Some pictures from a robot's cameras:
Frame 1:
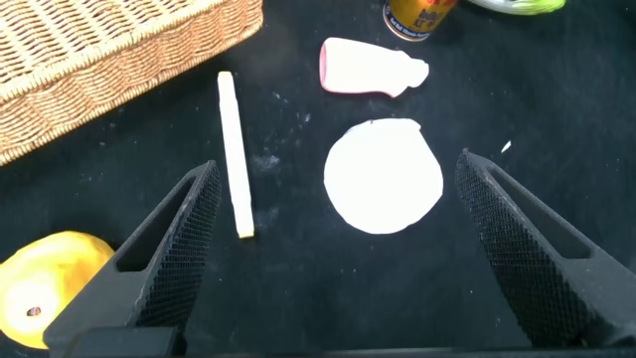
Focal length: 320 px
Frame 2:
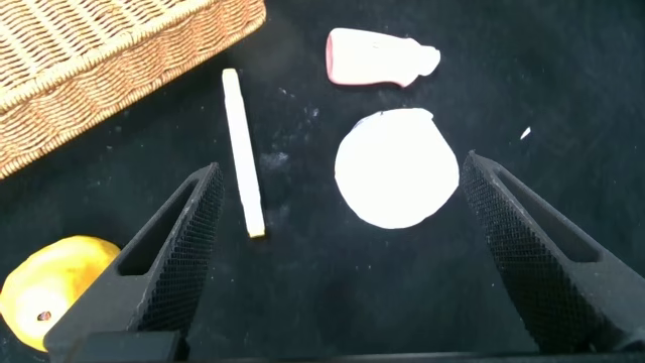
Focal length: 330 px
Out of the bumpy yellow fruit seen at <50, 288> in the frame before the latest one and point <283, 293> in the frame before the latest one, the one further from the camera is point <283, 293> in the frame before the latest one.
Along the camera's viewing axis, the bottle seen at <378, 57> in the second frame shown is 31.2 cm out.
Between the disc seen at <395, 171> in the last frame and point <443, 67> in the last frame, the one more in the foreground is the disc seen at <395, 171> in the last frame.
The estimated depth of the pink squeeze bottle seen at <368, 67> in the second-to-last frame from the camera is 31.9 cm.
